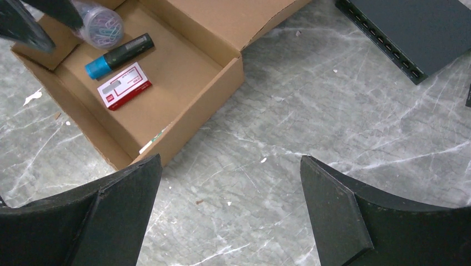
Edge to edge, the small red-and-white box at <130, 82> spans 4.0 cm.
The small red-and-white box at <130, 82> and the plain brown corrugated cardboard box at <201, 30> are 12.5 cm apart.
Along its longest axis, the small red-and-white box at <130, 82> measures 6.8 cm.
